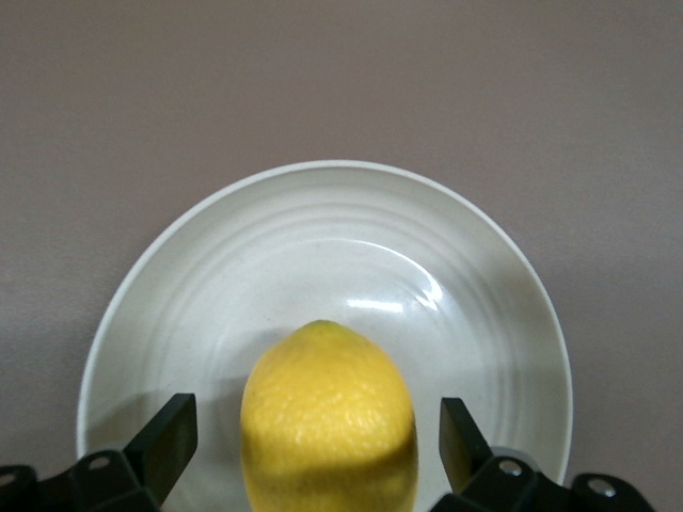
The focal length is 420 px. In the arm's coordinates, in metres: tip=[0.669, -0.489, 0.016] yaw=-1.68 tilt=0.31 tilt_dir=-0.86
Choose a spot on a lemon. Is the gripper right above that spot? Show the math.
Lemon: at (328, 416)
Spot straight below the gripper: (318, 416)
Offset right in the image ≈ -0.004 m
Offset up in the image ≈ 0.011 m
Image right, in the arm's axes = (cos(yaw), sin(yaw)) = (cos(-1.68), sin(-1.68)) = (-0.109, -0.994)
Image up, in the arm's axes = (-sin(yaw), cos(yaw)) = (0.994, -0.109)
Move = offset right * image right + offset up * image up = -0.004 * (-0.109, -0.994) + 0.011 * (0.994, -0.109) = (0.011, 0.003) m
New position = tip + move = (0.669, -0.489) + (0.011, 0.003) = (0.680, -0.486) m
Distance to move = sqrt(0.011^2 + 0.003^2) = 0.011 m
Lined up (within 0.02 m)? 0.011 < 0.02, so yes
